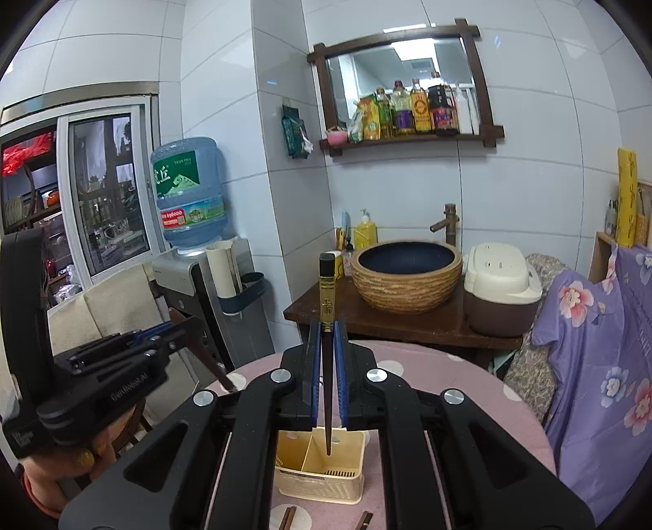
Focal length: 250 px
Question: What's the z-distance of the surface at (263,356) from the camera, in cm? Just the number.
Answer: 103

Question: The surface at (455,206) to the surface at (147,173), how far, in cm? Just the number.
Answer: 125

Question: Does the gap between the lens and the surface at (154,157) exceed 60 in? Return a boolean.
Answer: False

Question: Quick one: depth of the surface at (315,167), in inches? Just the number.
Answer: 40

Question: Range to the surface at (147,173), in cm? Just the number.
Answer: 81

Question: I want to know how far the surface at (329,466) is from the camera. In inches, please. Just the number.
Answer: 12

